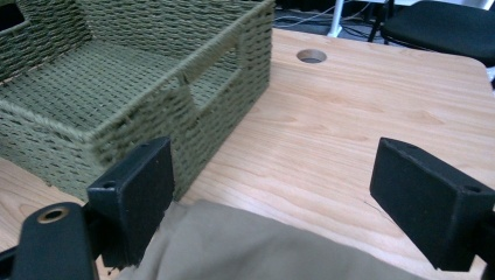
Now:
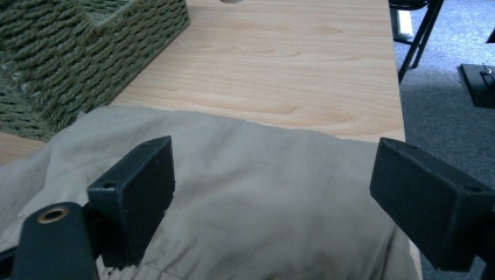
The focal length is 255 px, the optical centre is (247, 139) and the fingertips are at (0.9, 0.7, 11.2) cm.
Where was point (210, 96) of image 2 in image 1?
[303, 193]
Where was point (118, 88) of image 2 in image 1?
[202, 165]
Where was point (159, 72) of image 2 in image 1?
[243, 148]
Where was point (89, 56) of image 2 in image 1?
[186, 142]
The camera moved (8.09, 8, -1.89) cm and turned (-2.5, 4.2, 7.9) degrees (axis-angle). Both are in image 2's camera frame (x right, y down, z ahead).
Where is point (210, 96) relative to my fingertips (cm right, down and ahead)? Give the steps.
In image 1: (303, 193)
Lens distortion: small
Corrected for the turn = (303, 193) rotated by (2.5, -4.2, -7.9) degrees = (289, 174)
Shift in x = 289 - 210 = 79 px
Pixels from centre = 289 - 247 = 42 px
Depth = (focal length * move right - pixels from centre * move ahead) / shift = (255 * 8.09 - 42 * (-1.89)) / 79 = (2062.95 - (-79.38)) / 79 = 2142.33 / 79 = 27.1 cm
Right of the camera = (x - centre x) * depth / focal length = (210 - 247) * 27.1 / 255 = -3.9 cm
Down from the camera = (y - centre y) * depth / focal length = (96 - 139) * 27.1 / 255 = -4.6 cm
From the fingertips = (right, down, depth) - fingertips = (-3.9, -4.6, 27.1) - (0.9, 0.7, 11.2) = (-4.8, -5.3, 15.9) cm
Between the fingers? no
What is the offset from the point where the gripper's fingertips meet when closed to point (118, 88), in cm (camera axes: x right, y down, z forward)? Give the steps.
In image 1: (202, 165)
Lens distortion: small
Corrected for the turn = (202, 165) rotated by (2.5, -4.2, -7.9) degrees = (186, 161)
Shift in y = 161 - 88 = 73 px
Pixels from centre = 161 - 139 = 22 px
Depth = (focal length * move down - pixels from centre * move ahead) / shift = (255 * 8 - 22 * (-1.89)) / 73 = (2040 - (-41.58)) / 73 = 2081.58 / 73 = 28.5 cm
Right of the camera = (x - centre x) * depth / focal length = (118 - 247) * 28.5 / 255 = -14.4 cm
Down from the camera = (y - centre y) * depth / focal length = (88 - 139) * 28.5 / 255 = -5.7 cm
From the fingertips = (right, down, depth) - fingertips = (-14.4, -5.7, 28.5) - (0.9, 0.7, 11.2) = (-15.3, -6.4, 17.3) cm
Between the fingers? no
